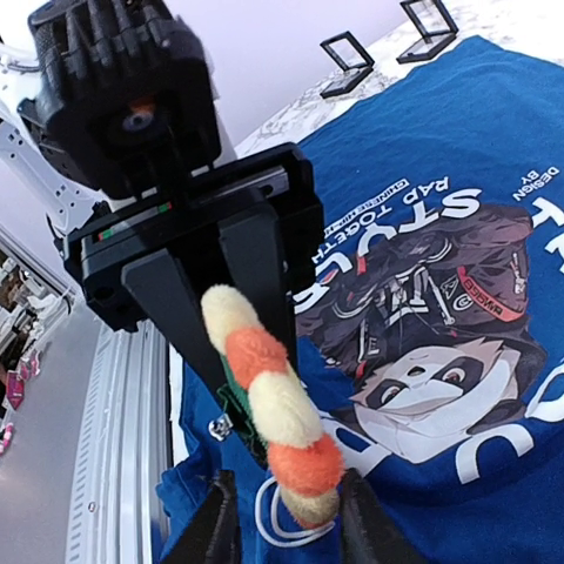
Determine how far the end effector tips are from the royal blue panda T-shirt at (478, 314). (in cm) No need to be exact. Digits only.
14
